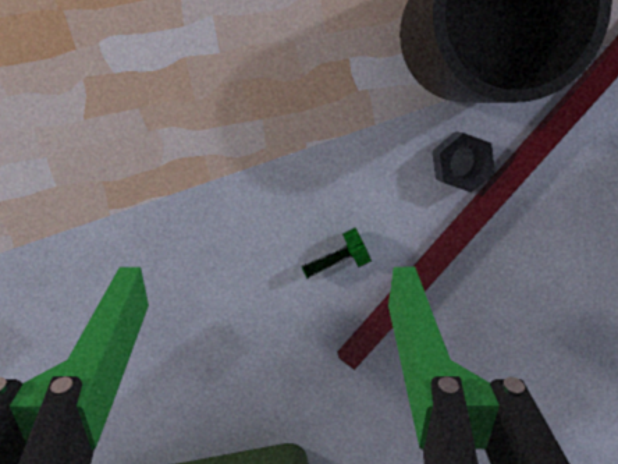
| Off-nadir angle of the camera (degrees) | 14 deg |
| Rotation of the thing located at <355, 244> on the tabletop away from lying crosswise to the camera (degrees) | 26 deg |
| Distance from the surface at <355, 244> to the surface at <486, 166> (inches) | 2 inches |
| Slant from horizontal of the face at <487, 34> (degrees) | 0 deg |
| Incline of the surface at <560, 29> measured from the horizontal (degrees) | 89 deg |
